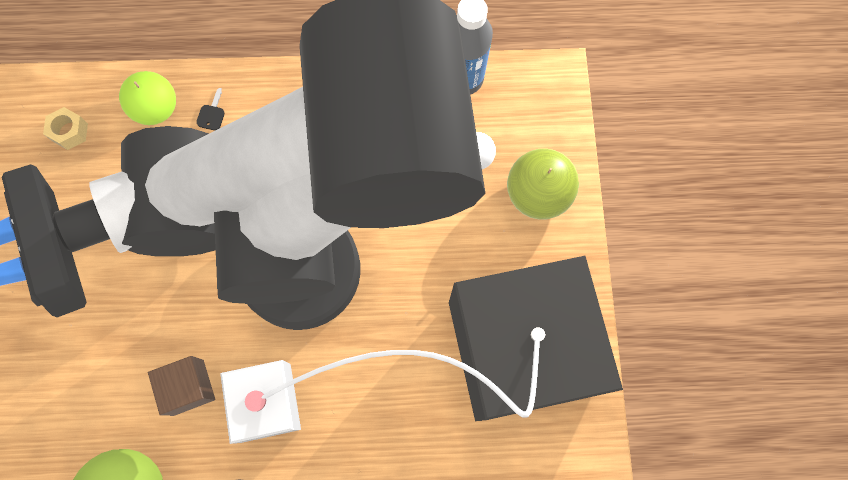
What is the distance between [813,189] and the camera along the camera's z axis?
4.909 ft

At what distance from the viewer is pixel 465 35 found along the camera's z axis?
70.8cm

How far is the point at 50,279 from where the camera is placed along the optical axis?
630mm

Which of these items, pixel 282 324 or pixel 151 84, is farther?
pixel 151 84

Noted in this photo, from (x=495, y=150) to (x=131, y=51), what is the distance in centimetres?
113.3

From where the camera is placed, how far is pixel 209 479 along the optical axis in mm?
701

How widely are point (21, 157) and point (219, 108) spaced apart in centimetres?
23.0

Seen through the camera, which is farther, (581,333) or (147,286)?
(147,286)

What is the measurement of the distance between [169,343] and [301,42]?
0.44 meters

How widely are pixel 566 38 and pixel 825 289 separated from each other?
77.7 cm

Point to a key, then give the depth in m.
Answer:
[211,114], 0.803 m

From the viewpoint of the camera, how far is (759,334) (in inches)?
55.59

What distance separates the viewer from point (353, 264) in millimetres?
726

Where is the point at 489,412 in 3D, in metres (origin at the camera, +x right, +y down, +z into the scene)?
(0.058, 0.153, 0.612)

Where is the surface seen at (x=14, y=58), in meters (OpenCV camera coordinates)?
(-0.923, -0.409, 1.553)

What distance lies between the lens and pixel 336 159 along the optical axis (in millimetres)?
364

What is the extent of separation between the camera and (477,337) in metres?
0.63

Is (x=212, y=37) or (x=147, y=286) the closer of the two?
(x=147, y=286)
